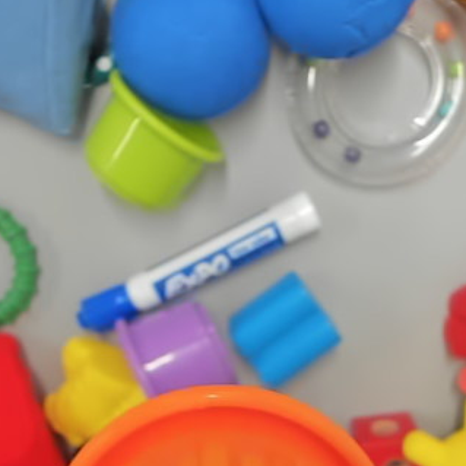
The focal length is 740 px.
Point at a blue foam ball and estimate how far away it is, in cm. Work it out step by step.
Location: (190, 43)
Edges: (113, 51), (269, 51)
Size in the image = 269 − 113 = 156 px
True size ≈ 6.1 cm
Depth = focal length × true size ÷ size in the image = 740 × 6.1 ÷ 156 = 28.9 cm
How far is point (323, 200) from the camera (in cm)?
34.9
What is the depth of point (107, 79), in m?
0.324
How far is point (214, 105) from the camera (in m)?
0.293
